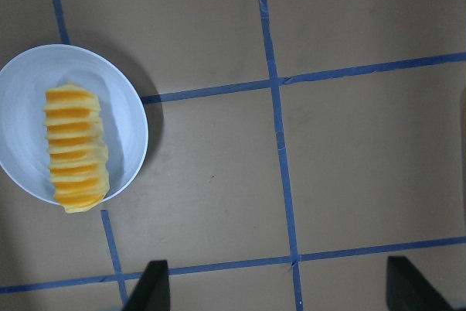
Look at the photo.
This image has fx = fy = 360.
the plate @ (43,67) from gripper fingertips (centimeters): 40.4
